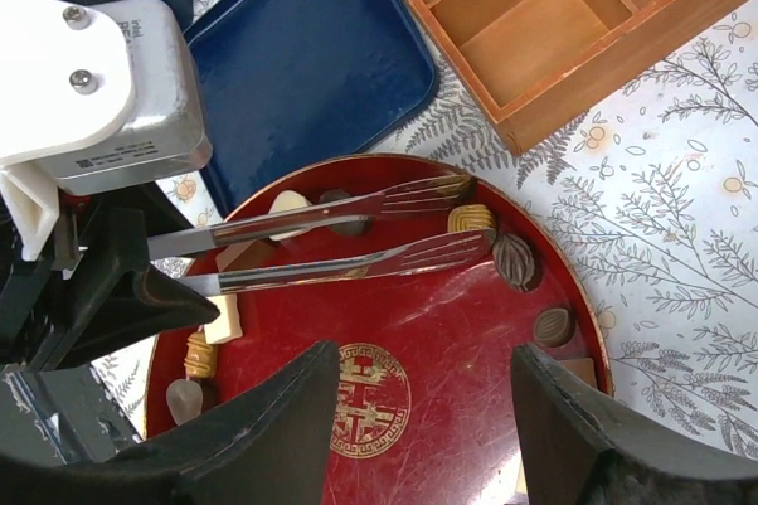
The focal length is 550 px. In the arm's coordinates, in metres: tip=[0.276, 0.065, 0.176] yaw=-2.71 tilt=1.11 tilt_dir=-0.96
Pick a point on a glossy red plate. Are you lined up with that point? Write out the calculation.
Glossy red plate: at (423, 459)
Where the gripper would land if it went straight down: (530, 378)
Offset right in the image ≈ -0.064 m
Offset up in the image ≈ -0.045 m
Image right, in the arm's axes = (cos(yaw), sin(yaw)) = (cos(-2.71), sin(-2.71)) = (-0.908, -0.418)
Image up, in the arm's axes = (-sin(yaw), cos(yaw)) = (0.418, -0.908)
Move = offset right × image right + offset up × image up = -0.064 × (-0.908, -0.418) + (-0.045) × (0.418, -0.908) = (0.039, 0.068) m
Goal = tip + move = (0.276, 0.065) + (0.039, 0.068) = (0.315, 0.133) m
Length of the move = √(0.039² + 0.068²) = 0.078 m
Lined up (within 0.02 m)? 0.078 ≥ 0.02, so no
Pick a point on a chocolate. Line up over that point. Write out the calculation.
Chocolate: at (553, 325)
Where the gripper would land if it went straight down: (530, 378)
Offset right in the image ≈ 0.015 m
Offset up in the image ≈ 0.027 m
Image right, in the arm's axes = (cos(yaw), sin(yaw)) = (cos(-2.71), sin(-2.71)) = (-0.908, -0.418)
Image up, in the arm's axes = (-sin(yaw), cos(yaw)) = (0.418, -0.908)
Move = offset right × image right + offset up × image up = 0.015 × (-0.908, -0.418) + 0.027 × (0.418, -0.908) = (-0.002, -0.031) m
Goal = tip + move = (0.276, 0.065) + (-0.002, -0.031) = (0.274, 0.034) m
Length of the move = √((-0.002)² + (-0.031)²) = 0.031 m
Lined up before the move (within 0.02 m)? 0.031 ≥ 0.02, so no
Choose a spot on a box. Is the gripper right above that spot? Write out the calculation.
Box: at (545, 42)
Where the gripper would land if it went straight down: (530, 378)
Offset right in the image ≈ 0.018 m
Offset up in the image ≈ 0.203 m
Image right, in the arm's axes = (cos(yaw), sin(yaw)) = (cos(-2.71), sin(-2.71)) = (-0.908, -0.418)
Image up, in the arm's axes = (-sin(yaw), cos(yaw)) = (0.418, -0.908)
Move = offset right × image right + offset up × image up = 0.018 × (-0.908, -0.418) + 0.203 × (0.418, -0.908) = (0.069, -0.192) m
Goal = tip + move = (0.276, 0.065) + (0.069, -0.192) = (0.345, -0.127) m
Length of the move = √(0.069² + (-0.192)²) = 0.204 m
Lined up (within 0.02 m)? 0.204 ≥ 0.02, so no
